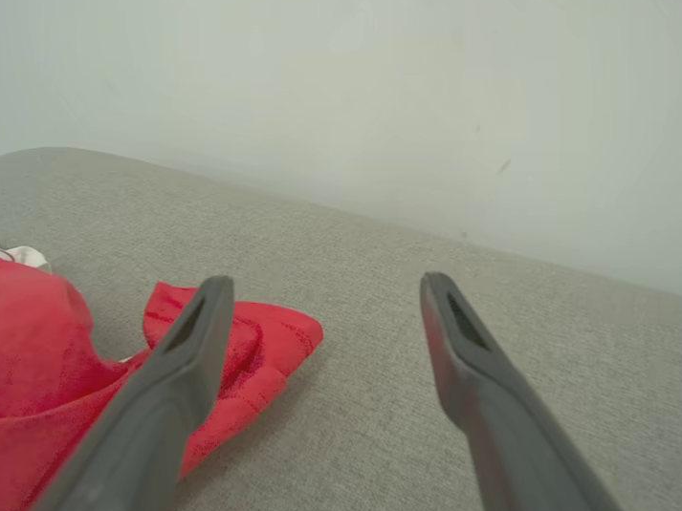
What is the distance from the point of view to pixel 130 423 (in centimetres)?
7.1

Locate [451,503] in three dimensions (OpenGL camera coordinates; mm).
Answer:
(45, -101, -185)

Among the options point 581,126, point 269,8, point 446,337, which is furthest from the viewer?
point 269,8

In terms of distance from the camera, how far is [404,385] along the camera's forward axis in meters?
0.23

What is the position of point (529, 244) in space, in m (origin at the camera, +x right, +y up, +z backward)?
(0.206, 0.013, -0.512)

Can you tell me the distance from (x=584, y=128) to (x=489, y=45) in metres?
0.12

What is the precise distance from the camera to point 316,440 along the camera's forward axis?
211 mm

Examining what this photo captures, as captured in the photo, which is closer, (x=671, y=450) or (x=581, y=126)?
(x=671, y=450)

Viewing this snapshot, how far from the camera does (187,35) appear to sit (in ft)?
1.95

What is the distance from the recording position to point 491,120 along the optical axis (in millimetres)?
470

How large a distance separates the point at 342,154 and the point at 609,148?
0.28 m

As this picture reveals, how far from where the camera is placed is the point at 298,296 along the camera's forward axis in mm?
298

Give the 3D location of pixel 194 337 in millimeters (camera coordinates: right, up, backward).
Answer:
(-28, -16, -90)

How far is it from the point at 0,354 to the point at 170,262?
0.552 feet

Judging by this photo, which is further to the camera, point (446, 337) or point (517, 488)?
point (446, 337)

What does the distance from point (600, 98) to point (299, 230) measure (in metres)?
0.29

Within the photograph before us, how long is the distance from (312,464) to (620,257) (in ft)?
1.35

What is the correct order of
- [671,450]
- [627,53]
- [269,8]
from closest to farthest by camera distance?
[671,450]
[627,53]
[269,8]

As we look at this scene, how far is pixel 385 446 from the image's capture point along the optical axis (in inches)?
8.14

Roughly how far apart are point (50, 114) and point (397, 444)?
2.813ft

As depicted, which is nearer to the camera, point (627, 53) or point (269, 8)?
point (627, 53)

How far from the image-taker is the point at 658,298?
0.30m

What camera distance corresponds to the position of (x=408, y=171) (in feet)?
1.77
